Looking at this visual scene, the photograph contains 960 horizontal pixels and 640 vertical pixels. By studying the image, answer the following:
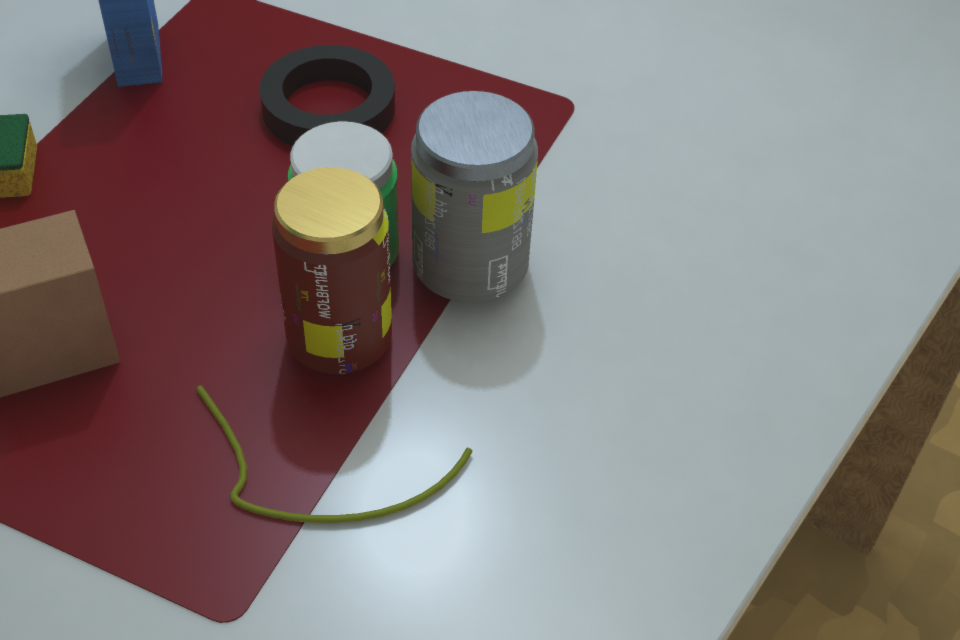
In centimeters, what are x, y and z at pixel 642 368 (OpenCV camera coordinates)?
(11.8, 3.5, 93.1)

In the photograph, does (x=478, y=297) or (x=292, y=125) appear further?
(x=292, y=125)

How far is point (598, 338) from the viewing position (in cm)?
94.9

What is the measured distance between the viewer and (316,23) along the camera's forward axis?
3.906ft

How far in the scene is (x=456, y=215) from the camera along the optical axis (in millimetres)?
893

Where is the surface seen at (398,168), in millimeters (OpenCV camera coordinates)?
(-67, -125, 1063)

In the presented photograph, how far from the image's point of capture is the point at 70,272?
2.760 feet

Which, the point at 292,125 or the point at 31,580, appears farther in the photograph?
the point at 292,125

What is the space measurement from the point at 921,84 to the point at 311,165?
0.58 metres

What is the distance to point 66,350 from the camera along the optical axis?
0.89 metres

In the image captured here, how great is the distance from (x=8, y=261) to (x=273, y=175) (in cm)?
26.2

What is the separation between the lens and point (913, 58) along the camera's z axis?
1.19m

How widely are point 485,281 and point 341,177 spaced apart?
14.8cm

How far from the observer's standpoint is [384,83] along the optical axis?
1097mm

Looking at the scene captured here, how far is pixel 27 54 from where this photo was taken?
115.0cm

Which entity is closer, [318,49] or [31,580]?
[31,580]

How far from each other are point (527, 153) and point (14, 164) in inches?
16.22
